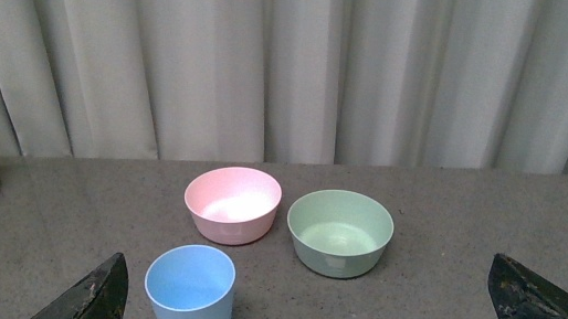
1. What is the true 3D distance from the pink bowl at column 232, row 202 to the cup at column 190, row 279? A rough figure will do.
19 cm
2. How wide is the pink bowl, for grasping purposes? A rough figure will do.
11 cm
3. From the camera's point of view, is the pink bowl or the cup farther away?
The pink bowl
